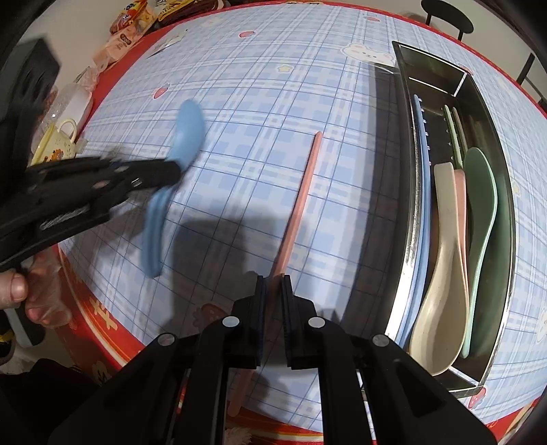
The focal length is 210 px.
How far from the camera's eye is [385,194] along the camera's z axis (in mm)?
132

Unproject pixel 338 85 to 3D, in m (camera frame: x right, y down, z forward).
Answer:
(0.064, -0.137, 0.162)

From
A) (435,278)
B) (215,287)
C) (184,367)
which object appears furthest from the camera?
(215,287)

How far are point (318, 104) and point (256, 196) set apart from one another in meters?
0.102

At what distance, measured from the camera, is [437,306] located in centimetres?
9.3

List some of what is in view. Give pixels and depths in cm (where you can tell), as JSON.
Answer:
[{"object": "steel utensil tray", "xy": [410, 212], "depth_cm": 8.9}, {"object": "long pink chopstick", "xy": [303, 195], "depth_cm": 14.3}, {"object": "yellow cup", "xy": [57, 144]}, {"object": "cream spoon", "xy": [441, 274], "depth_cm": 9.7}, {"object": "green spoon", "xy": [482, 191]}]

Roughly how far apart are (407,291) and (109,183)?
0.150 meters

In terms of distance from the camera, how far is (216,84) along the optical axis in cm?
19.5

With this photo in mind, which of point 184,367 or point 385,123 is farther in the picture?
point 385,123

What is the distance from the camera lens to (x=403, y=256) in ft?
0.281

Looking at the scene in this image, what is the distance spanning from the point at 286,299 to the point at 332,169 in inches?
3.77

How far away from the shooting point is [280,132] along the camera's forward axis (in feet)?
0.524

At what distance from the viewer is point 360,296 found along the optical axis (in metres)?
0.120

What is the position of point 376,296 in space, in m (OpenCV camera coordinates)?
(0.067, 0.044, 0.118)

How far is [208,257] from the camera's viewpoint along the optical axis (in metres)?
0.147

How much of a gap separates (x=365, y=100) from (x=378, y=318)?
17.9 cm

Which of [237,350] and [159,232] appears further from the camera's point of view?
[159,232]

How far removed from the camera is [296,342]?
73 millimetres
